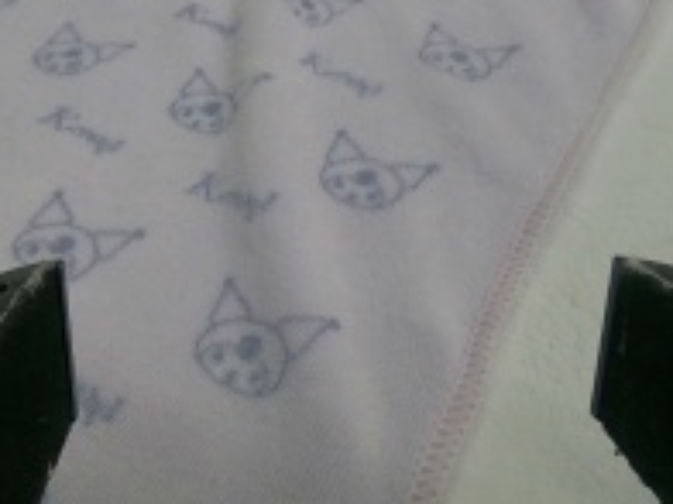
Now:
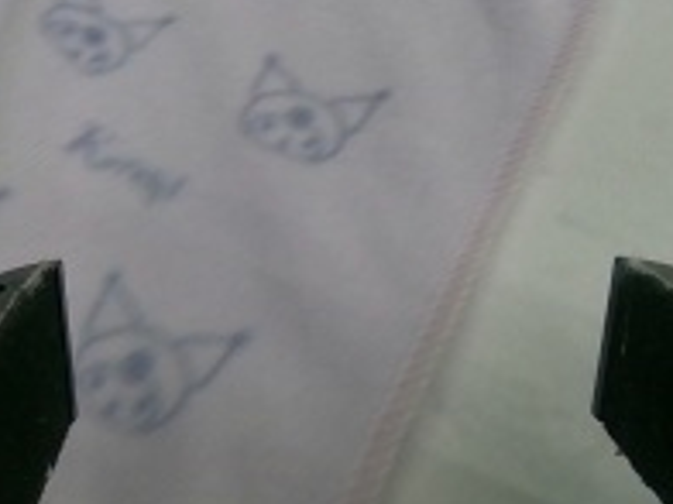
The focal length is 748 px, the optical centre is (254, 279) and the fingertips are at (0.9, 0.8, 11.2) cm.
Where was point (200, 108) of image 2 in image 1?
[388, 48]
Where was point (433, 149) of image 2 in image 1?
[554, 76]
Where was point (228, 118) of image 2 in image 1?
[409, 54]
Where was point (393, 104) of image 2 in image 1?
[523, 53]
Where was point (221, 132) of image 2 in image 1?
[405, 60]
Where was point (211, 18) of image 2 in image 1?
[389, 1]
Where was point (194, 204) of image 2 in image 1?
[392, 97]
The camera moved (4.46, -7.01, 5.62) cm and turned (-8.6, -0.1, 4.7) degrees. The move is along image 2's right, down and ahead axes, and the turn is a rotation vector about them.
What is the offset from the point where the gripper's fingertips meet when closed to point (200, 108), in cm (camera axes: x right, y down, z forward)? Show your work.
Match in image 1: (388, 48)
Lens distortion: small
Without the rotation = (388, 48) rotated by (8.6, 0.1, -4.7) degrees = (372, -93)
Shift in y = -93 - 108 = -201 px
Pixels from centre = -93 - 279 = -372 px
Depth = (focal length * move down - pixels from centre * move ahead) / shift = (748 * (-7.01) - (-372) * 5.62) / (-201) = (-5243.48 - (-2090.64)) / (-201) = -3152.84 / (-201) = 15.7 cm
Right of the camera = (x - centre x) * depth / focal length = (200 - 254) * 15.7 / 748 = -1.1 cm
Down from the camera = (y - centre y) * depth / focal length = (108 - 279) * 15.7 / 748 = -3.6 cm
Offset = (right, down, depth) - fingertips = (-1.1, -3.6, 15.7) - (0.9, 0.8, 11.2) = (-2.0, -4.4, 4.5) cm
Between the fingers? no
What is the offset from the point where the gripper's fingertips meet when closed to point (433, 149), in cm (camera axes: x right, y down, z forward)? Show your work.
Match in image 1: (554, 76)
Lens distortion: small
Without the rotation = (554, 76) rotated by (8.6, 0.1, -4.7) degrees = (549, -77)
Shift in y = -77 - 149 = -226 px
Pixels from centre = -77 - 279 = -356 px
Depth = (focal length * move down - pixels from centre * move ahead) / shift = (748 * (-7.01) - (-356) * 5.62) / (-226) = (-5243.48 - (-2000.72)) / (-226) = -3242.76 / (-226) = 14.3 cm
Right of the camera = (x - centre x) * depth / focal length = (433 - 254) * 14.3 / 748 = 3.4 cm
Down from the camera = (y - centre y) * depth / focal length = (149 - 279) * 14.3 / 748 = -2.5 cm
Offset = (right, down, depth) - fingertips = (3.4, -2.5, 14.3) - (0.9, 0.8, 11.2) = (2.5, -3.3, 3.1) cm
Between the fingers? no
